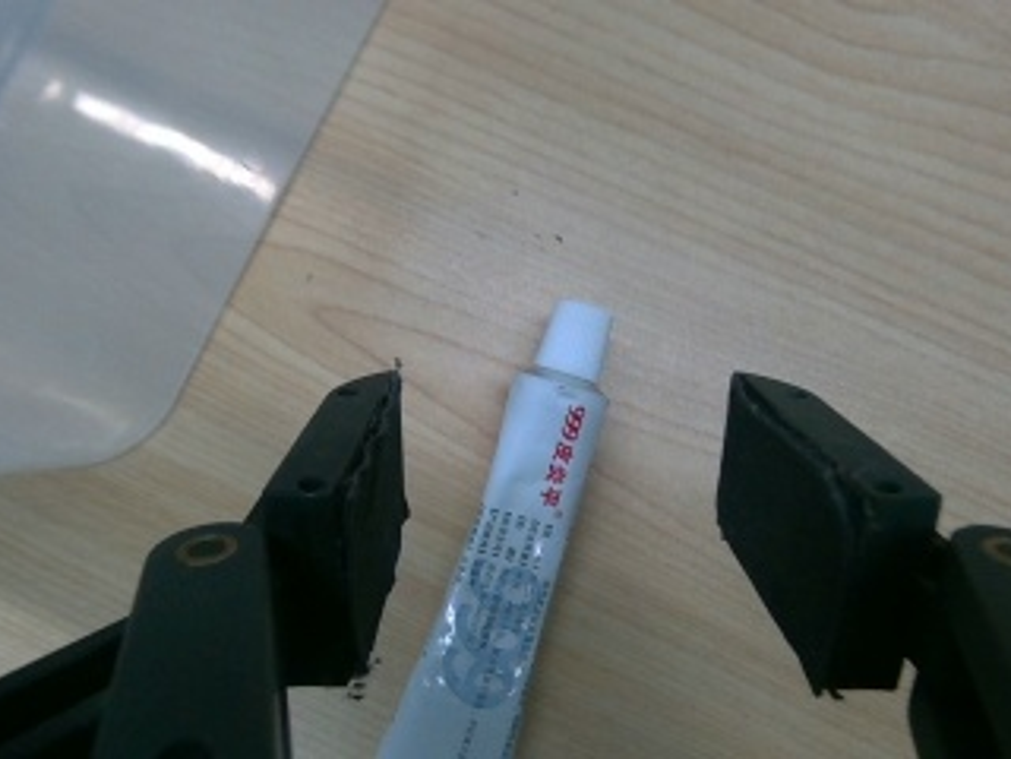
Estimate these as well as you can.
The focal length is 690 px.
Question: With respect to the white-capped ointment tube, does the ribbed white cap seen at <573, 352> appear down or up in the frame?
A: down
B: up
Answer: B

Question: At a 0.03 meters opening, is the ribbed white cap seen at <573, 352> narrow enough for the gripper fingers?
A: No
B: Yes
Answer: B

